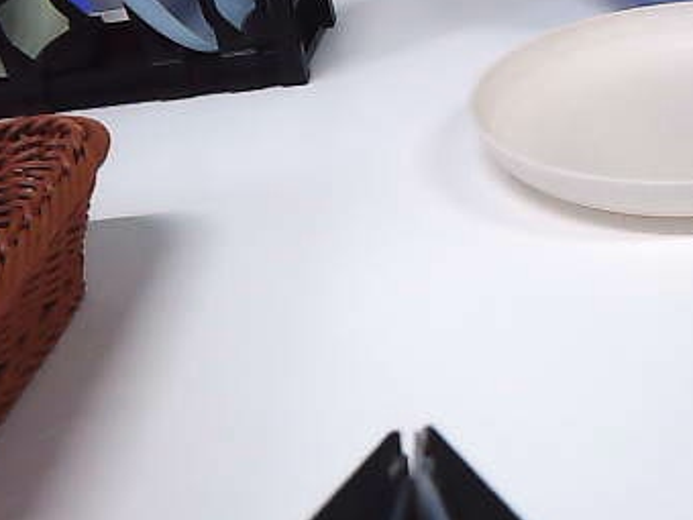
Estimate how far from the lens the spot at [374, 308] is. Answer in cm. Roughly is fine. The spot at [374, 308] sits about 35 centimeters away.
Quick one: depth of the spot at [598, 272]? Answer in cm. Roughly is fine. Around 34 centimeters.
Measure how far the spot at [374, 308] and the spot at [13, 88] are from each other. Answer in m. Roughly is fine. Just about 0.36 meters.
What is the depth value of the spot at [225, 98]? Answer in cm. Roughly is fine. I'd say 58 centimeters.
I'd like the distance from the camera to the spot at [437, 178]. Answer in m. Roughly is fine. 0.44 meters or so.
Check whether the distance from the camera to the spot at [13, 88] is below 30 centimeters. no
